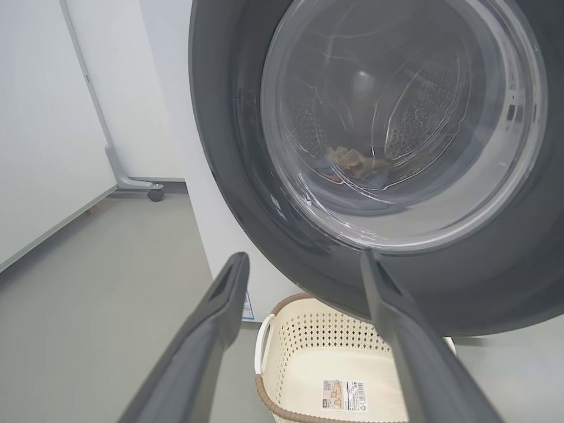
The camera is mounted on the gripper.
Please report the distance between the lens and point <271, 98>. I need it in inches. 15.9
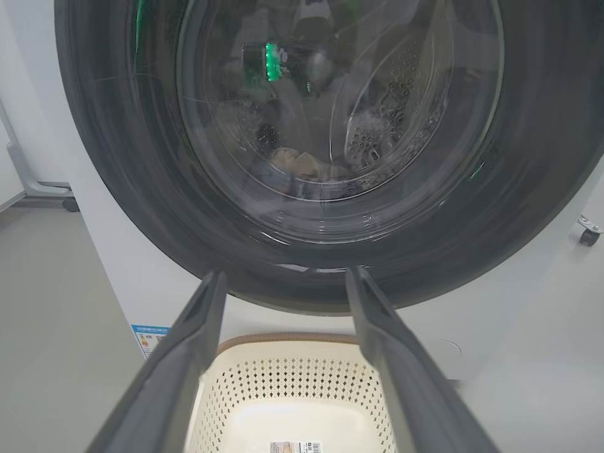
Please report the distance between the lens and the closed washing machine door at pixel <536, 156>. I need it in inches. 11.7
